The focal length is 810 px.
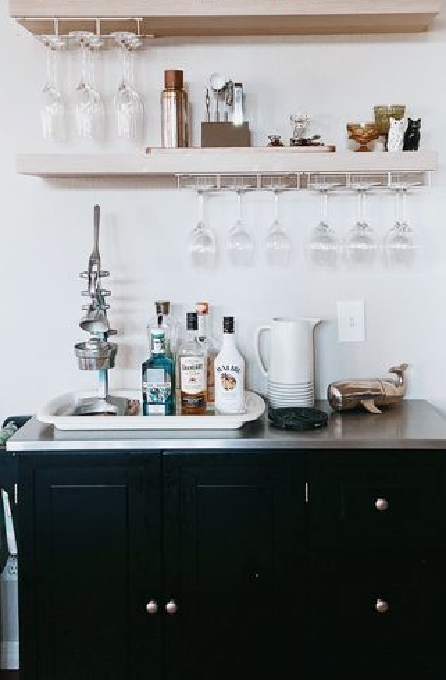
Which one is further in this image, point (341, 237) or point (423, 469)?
point (341, 237)

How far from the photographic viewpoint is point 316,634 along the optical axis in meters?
2.19

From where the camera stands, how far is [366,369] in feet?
8.54

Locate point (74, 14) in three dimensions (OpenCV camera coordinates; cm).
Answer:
(-42, -91, 224)

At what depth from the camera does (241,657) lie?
2.21 meters

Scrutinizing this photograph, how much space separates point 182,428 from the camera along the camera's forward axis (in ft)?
7.21

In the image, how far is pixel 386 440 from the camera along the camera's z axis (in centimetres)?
212

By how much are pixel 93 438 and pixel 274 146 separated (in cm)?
97

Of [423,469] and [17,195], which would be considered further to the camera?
[17,195]

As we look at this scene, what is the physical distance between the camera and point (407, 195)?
8.26ft

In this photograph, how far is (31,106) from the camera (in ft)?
8.30

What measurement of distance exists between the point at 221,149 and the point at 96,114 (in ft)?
1.44

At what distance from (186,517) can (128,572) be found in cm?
22

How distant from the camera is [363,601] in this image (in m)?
2.18

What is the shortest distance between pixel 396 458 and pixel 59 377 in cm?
113

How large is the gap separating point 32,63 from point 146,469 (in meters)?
1.32

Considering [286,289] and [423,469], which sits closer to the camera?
[423,469]

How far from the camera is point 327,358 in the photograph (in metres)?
2.60

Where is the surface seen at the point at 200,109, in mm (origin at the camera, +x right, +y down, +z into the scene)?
(-70, -725, 2516)

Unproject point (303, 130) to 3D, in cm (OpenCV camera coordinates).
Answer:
(24, -62, 237)

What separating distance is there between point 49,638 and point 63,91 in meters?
1.62
